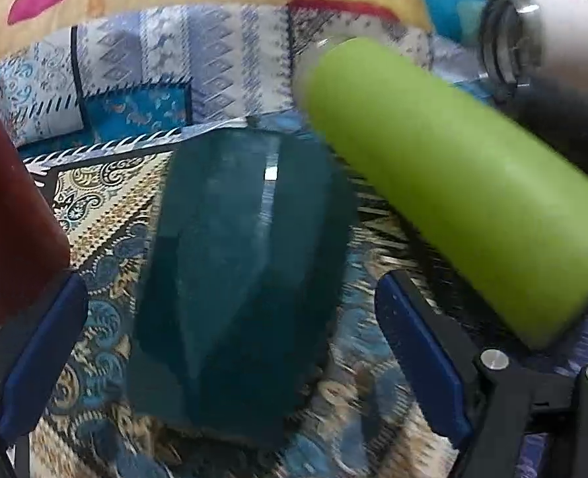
From the lens, pixel [98, 277] is about 17.0 centimeters away.
The camera depth at pixel [238, 401] is 9.8 centimeters.
The distance of pixel [253, 283] from pixel [238, 401] is about 3.1 centimeters.
